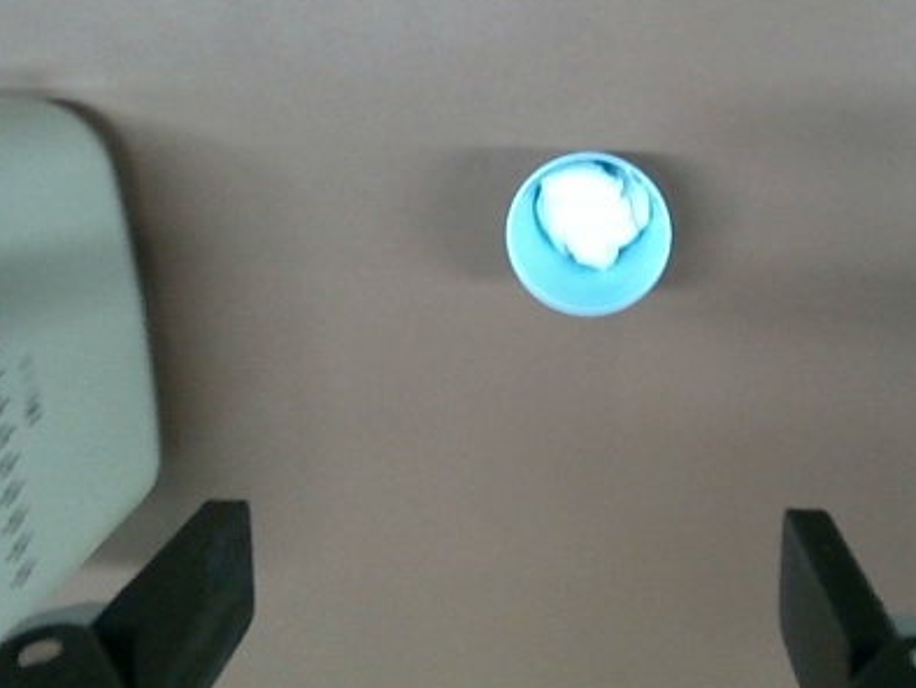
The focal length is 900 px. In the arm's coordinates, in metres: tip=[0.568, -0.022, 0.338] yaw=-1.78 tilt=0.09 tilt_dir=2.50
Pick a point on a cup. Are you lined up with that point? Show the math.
Cup: at (591, 235)
Going straight down, the gripper lands at: (578, 234)
Gap right in the picture ≈ 0.007 m
Gap up in the picture ≈ -0.001 m
Picture right, in the arm's axes = (cos(yaw), sin(yaw)) = (cos(-1.78), sin(-1.78)) = (-0.208, -0.978)
Picture up, in the arm's axes = (-sin(yaw), cos(yaw)) = (0.978, -0.208)
Move = gap right × picture right + gap up × picture up = 0.007 × (-0.208, -0.978) + (-0.001) × (0.978, -0.208) = (-0.002, -0.007) m
Target = tip + move = (0.568, -0.022) + (-0.002, -0.007) = (0.566, -0.029) m
Distance to move = √((-0.002)² + (-0.007)²) = 0.007 m
Lined up (within 0.02 m)? 0.007 < 0.02, so yes
